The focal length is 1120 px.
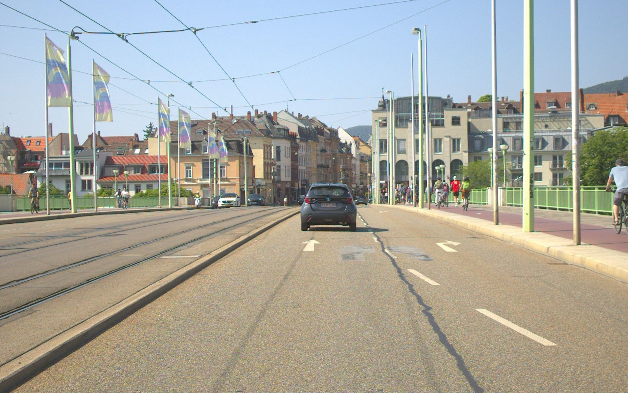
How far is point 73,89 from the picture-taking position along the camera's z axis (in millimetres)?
61984

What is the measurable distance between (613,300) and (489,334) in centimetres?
380

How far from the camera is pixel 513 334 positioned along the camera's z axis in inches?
441

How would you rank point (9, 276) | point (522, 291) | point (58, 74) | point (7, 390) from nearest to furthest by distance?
point (7, 390)
point (522, 291)
point (9, 276)
point (58, 74)

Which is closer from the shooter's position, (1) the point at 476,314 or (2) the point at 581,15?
(1) the point at 476,314

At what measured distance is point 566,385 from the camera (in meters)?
8.47

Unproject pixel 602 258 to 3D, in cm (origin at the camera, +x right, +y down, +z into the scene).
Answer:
(494, 112, 1906)

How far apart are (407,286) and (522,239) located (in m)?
11.5

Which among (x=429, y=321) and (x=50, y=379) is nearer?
(x=50, y=379)

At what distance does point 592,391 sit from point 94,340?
4.64m

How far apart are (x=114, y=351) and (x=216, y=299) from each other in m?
4.41

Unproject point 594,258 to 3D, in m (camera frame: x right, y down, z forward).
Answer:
(4.85, 1.13, 19.23)

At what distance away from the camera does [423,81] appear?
73.1 m

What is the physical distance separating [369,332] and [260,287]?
481 centimetres

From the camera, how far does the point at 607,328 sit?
11705mm

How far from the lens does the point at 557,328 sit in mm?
11655

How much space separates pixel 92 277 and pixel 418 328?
22.6 feet

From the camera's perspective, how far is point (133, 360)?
945cm

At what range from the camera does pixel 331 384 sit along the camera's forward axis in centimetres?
841

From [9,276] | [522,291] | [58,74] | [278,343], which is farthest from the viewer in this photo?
[58,74]

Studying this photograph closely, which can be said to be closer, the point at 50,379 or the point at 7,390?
the point at 7,390

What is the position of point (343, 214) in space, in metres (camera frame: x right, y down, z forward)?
(0.96, 0.64, 33.70)

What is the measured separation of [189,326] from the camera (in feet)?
38.6
